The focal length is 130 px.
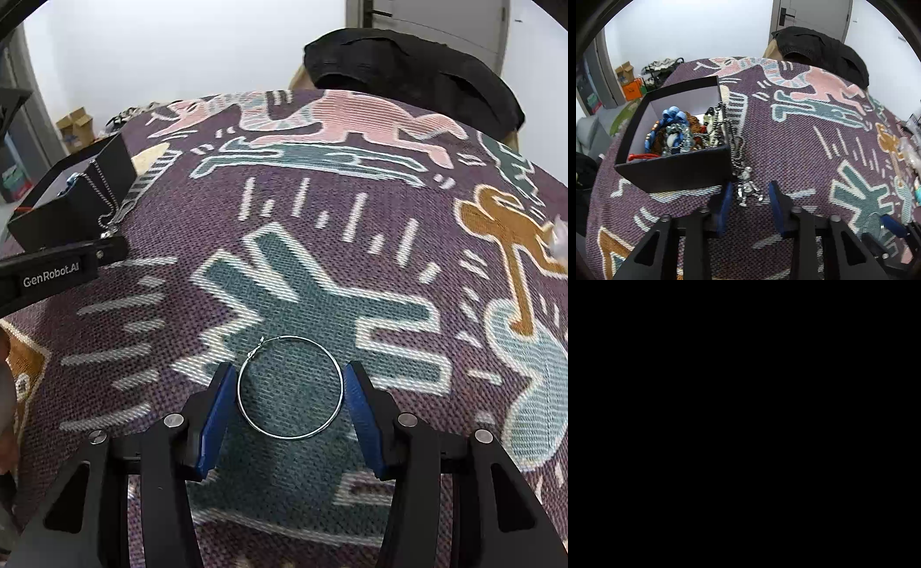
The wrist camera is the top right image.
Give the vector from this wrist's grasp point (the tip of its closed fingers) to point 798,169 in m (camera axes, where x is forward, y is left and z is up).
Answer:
(0.013, -0.056, 0.012)

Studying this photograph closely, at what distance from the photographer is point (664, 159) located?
74 mm

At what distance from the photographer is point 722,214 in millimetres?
77

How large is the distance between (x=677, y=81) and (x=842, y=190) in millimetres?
374

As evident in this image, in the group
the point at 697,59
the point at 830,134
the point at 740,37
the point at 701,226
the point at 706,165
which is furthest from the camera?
the point at 697,59

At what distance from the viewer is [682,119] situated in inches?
5.10

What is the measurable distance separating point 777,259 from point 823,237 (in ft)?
0.17

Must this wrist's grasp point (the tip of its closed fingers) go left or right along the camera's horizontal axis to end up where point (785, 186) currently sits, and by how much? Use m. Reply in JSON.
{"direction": "right", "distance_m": 0.038}

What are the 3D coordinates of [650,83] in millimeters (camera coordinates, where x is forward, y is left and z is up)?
(1243, 1342, 898)

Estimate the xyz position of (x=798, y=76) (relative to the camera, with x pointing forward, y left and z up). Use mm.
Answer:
(281, -124, 186)

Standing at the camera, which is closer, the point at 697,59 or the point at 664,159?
the point at 664,159

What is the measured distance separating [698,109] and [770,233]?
0.17 metres

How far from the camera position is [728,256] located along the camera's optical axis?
88 mm

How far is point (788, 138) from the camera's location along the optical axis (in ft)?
0.56

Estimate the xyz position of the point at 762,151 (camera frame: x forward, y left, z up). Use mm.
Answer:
(155, -15, -2)

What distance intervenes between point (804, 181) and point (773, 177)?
0.04 m

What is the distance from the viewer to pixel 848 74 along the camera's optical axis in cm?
36.3

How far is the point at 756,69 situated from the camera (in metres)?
0.29

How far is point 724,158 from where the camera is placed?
89 millimetres

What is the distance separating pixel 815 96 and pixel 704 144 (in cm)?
24.7

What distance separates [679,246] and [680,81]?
31.7 cm

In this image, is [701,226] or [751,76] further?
[751,76]

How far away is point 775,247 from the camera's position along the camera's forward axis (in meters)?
0.10

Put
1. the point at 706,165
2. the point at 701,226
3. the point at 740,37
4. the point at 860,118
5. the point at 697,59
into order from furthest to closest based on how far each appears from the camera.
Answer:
the point at 697,59
the point at 740,37
the point at 860,118
the point at 706,165
the point at 701,226

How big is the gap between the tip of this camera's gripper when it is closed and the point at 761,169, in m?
0.02

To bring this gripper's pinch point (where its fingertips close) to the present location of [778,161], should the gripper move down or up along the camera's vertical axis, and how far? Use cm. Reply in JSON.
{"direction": "up", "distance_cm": 2.1}

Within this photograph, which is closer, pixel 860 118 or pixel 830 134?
pixel 830 134
